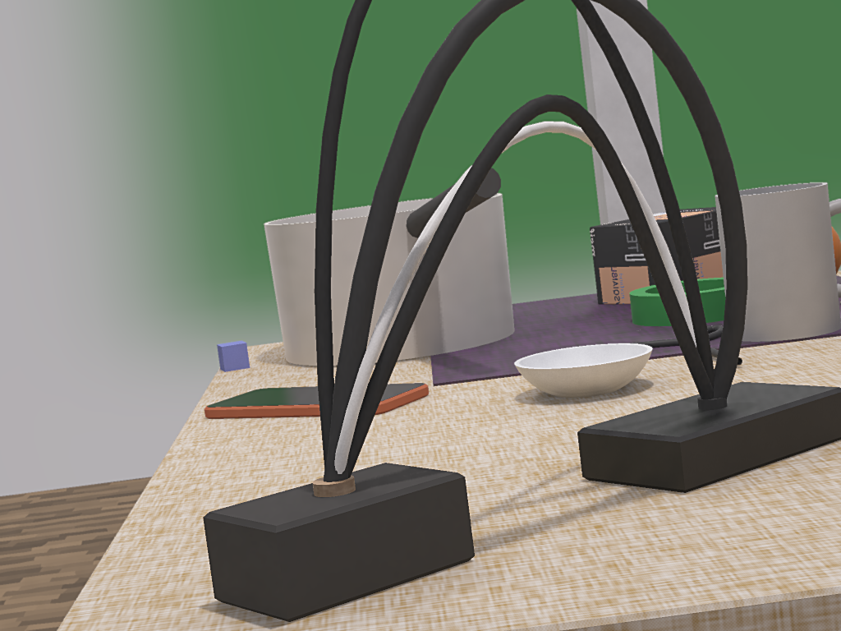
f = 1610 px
Compute the depth of the phone at (302, 402) in camera coordinates.
a: 1.729m b: 1.072m c: 2.789m d: 4.498m
b

Compute the depth of the spot at (710, 269) in camera coordinates.
a: 4.807m b: 2.168m c: 1.456m d: 3.228m
c

Compute the depth of the bowl at (585, 375) in camera coordinates.
a: 1.565m b: 0.616m c: 0.982m d: 2.495m
c

